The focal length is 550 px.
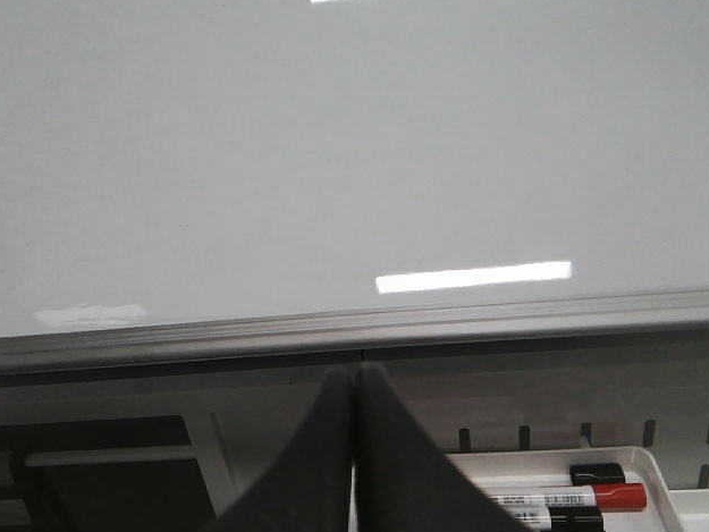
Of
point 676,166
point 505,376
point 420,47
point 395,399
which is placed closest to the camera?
point 395,399

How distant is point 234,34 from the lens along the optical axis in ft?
1.09

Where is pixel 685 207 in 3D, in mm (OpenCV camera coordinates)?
(170, -30, 287)

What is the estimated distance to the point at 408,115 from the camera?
1.028 ft

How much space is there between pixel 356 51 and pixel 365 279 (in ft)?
0.44

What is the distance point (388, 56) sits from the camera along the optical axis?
0.32m

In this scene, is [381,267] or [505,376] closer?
[381,267]

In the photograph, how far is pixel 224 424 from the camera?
0.38 meters

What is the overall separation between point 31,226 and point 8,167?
0.135ft

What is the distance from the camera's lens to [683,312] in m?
0.28

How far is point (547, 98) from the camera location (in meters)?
0.30

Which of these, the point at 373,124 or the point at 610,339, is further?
the point at 373,124

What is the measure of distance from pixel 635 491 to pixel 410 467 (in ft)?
1.13

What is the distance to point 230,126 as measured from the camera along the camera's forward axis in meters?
0.33

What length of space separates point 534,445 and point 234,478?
0.21m

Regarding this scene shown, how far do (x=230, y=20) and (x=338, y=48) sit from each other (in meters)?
0.07

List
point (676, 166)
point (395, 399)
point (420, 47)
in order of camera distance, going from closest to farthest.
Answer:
1. point (395, 399)
2. point (676, 166)
3. point (420, 47)

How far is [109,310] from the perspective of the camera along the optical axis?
32.6 cm

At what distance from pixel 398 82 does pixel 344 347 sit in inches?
6.03

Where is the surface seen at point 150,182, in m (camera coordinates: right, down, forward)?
(-0.121, -0.050, 0.330)

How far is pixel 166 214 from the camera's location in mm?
326

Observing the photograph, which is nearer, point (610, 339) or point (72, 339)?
point (610, 339)

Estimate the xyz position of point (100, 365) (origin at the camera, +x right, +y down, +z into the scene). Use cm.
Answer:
(-14.6, 5.7, 32.3)
